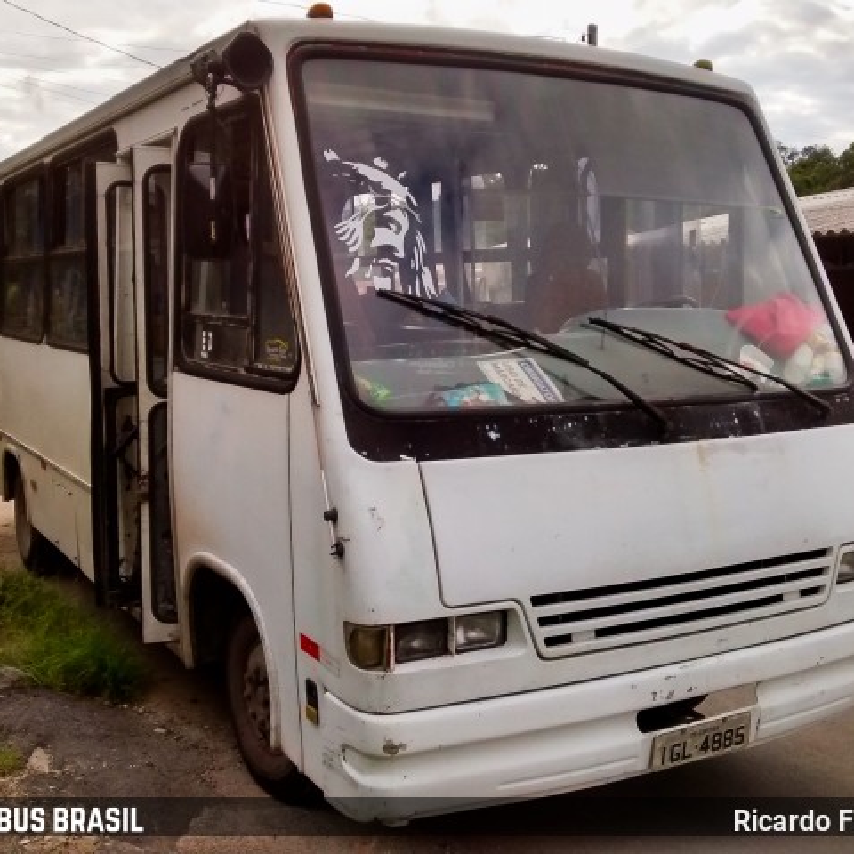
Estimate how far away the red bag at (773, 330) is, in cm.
397.9
